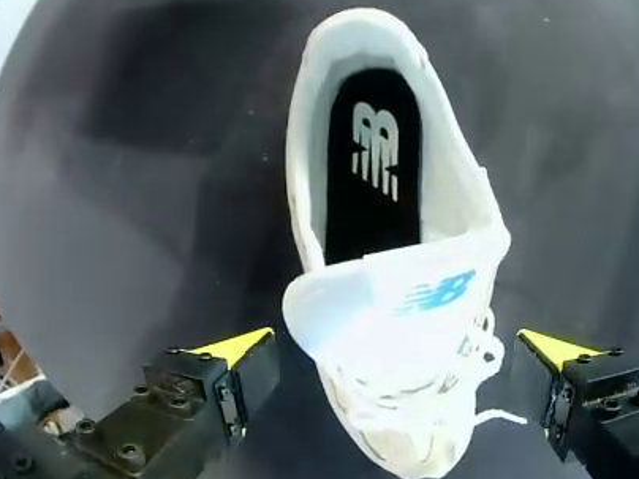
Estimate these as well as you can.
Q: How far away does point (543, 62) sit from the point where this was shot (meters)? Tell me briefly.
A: The camera sees point (543, 62) at a depth of 0.198 m.
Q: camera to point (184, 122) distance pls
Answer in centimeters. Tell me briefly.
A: Point (184, 122) lies at roughly 25.1 cm from the camera.
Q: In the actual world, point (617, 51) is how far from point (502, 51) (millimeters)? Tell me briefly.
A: The actual distance between point (617, 51) and point (502, 51) is close to 138 mm.
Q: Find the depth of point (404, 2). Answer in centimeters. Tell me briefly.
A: The z-distance from the camera to point (404, 2) is 21.5 cm.
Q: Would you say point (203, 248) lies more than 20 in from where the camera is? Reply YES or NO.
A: NO.
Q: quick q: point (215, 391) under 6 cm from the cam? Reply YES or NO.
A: NO.
